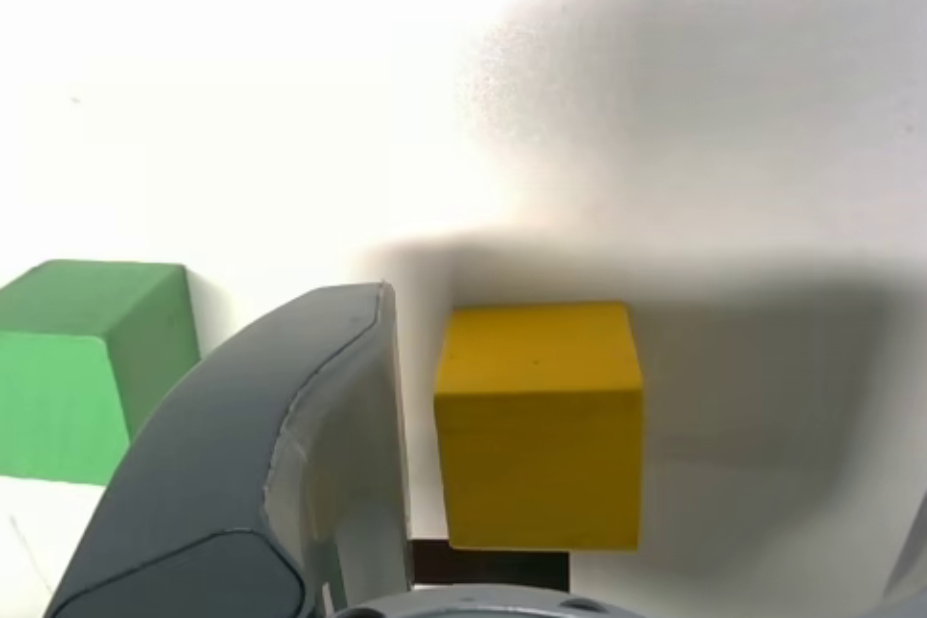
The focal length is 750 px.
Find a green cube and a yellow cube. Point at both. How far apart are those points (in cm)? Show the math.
Green cube: at (66, 359), depth ≈ 15.7 cm
Yellow cube: at (538, 388), depth ≈ 14.2 cm
Difference across the image ≈ 9.6 cm
Depth difference = 15.7 − 14.2 = 1.5 cm
Straight-line distance = √(difference across the image² + depth difference²) = √(9.6² + 1.5²) = 9.7 cm
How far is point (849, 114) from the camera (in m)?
0.146
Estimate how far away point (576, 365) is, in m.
0.147
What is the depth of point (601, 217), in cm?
16.4
